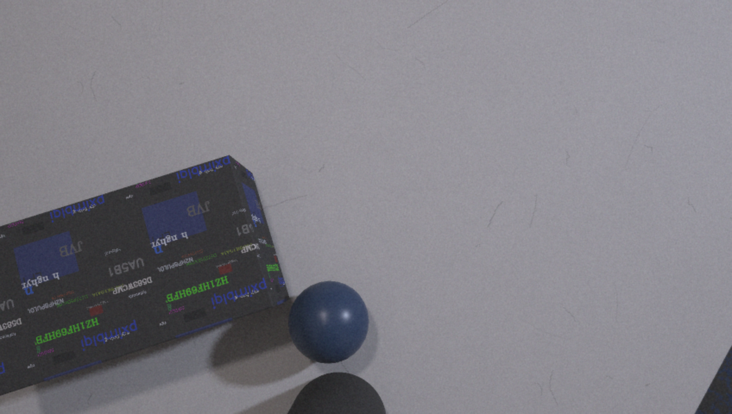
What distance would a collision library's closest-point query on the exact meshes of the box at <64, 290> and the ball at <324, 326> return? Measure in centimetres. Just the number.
0.5
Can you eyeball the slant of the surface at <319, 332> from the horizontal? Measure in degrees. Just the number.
10
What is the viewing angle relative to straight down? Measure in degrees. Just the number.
7
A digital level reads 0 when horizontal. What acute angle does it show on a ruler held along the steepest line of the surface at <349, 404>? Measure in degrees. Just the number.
90
